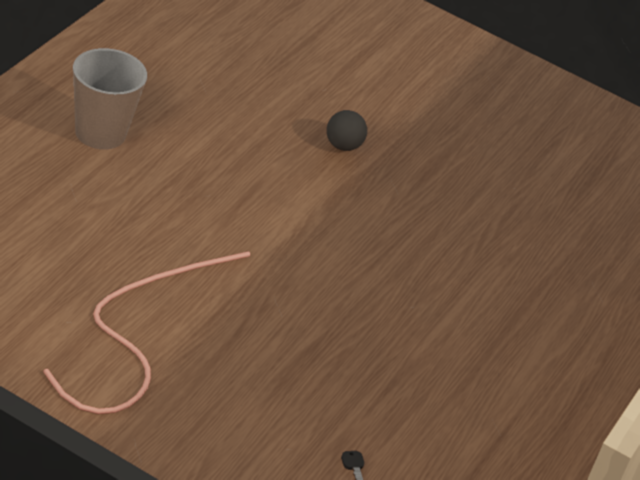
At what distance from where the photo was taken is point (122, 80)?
193.1 centimetres

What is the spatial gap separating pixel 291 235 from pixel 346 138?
14.4 centimetres

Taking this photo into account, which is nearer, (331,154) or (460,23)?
(331,154)

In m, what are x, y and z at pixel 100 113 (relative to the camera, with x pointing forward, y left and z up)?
(1.886, 0.216, 0.125)

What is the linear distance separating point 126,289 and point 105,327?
2.22 inches

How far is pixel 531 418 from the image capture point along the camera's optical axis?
1.761 metres

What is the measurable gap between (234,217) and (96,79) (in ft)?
0.667

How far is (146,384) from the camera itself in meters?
1.691

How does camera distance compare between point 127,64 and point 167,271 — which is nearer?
point 167,271

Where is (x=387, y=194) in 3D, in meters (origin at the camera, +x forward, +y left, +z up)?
(1.961, -0.069, 0.047)

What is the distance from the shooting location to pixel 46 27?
3.419 metres

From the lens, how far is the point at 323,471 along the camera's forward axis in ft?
5.455

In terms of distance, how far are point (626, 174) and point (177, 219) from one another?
20.18 inches

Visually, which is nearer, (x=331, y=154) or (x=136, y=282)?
(x=136, y=282)

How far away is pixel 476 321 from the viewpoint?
184.5cm

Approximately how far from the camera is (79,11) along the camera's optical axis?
11.400 ft

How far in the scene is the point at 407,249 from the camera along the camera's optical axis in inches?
74.94

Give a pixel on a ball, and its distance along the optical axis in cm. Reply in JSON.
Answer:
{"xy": [346, 130], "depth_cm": 197.0}
